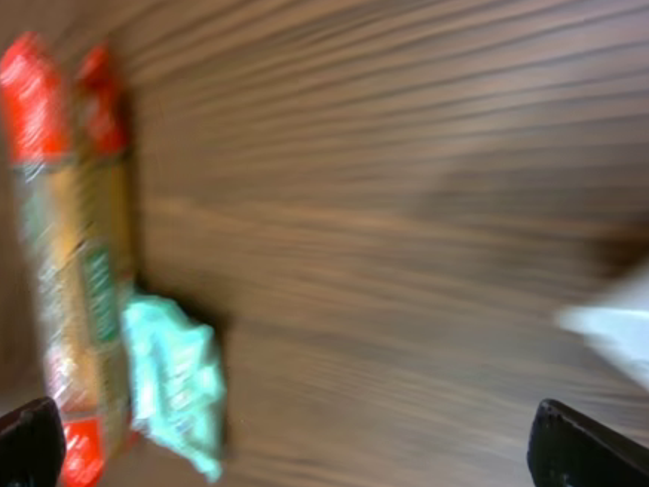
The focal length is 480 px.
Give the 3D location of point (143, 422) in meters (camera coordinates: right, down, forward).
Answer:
(-0.140, 0.139, 0.362)

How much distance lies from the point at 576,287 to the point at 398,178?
91 millimetres

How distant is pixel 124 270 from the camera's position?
0.329 m

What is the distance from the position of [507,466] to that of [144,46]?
0.312m

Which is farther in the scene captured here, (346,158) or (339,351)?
(339,351)

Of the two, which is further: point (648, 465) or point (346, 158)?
point (346, 158)

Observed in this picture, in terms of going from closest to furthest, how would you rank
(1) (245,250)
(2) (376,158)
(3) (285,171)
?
(2) (376,158)
(3) (285,171)
(1) (245,250)

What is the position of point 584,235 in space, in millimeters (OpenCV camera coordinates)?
(108, -3, 207)

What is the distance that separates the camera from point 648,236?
0.645 ft

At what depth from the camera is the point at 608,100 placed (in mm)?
192

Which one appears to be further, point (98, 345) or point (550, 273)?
point (98, 345)

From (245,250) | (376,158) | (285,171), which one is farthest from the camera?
(245,250)

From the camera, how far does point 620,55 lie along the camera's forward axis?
0.187 metres

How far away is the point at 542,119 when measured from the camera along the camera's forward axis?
0.667 feet

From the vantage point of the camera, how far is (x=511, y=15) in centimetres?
20.0

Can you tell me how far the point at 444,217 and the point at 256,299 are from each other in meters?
0.127

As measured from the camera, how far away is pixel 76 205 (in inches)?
11.44

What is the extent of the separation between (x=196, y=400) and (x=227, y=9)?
0.240 meters

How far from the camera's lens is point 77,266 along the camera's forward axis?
301mm

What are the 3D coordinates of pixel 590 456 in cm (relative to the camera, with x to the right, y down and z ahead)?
(4.2, 3.4, 7.8)

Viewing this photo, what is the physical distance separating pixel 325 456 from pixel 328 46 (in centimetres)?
23.8

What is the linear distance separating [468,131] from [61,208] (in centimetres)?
23.8

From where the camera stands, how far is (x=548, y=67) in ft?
0.650
